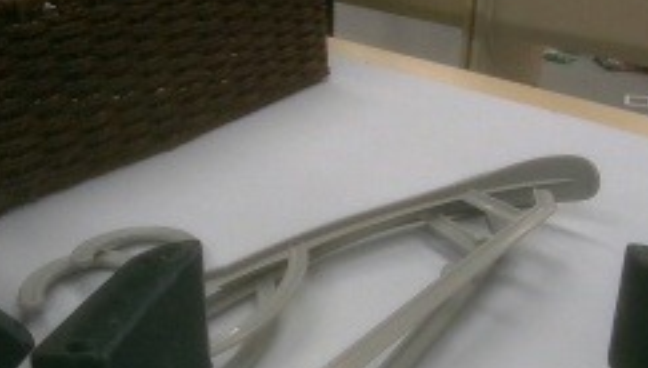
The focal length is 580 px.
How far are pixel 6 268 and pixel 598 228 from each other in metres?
0.340

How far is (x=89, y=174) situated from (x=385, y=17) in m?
1.717

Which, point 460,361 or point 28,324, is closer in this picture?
point 460,361

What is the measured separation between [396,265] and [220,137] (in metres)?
0.202

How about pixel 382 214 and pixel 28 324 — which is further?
pixel 382 214

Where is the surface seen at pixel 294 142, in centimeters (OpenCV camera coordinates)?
(-2.1, -3.0, 44.5)

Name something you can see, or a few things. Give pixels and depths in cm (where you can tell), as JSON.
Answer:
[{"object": "basket", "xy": [100, 46], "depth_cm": 38.7}, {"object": "hangers", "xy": [460, 273]}]

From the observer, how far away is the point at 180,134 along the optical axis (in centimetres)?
44.6

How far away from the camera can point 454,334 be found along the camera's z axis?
0.268 m

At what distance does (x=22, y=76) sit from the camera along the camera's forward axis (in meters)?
0.358

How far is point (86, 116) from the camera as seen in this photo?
39.2 centimetres

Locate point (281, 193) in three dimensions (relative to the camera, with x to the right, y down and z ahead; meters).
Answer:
(-0.027, 0.007, 0.385)

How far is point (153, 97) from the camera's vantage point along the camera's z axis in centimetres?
42.2

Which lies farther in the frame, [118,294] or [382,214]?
[382,214]

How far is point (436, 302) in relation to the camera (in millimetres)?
250

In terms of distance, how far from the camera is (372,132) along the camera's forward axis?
0.459m

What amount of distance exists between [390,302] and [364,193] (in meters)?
0.105

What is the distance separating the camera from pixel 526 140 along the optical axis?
1.445ft
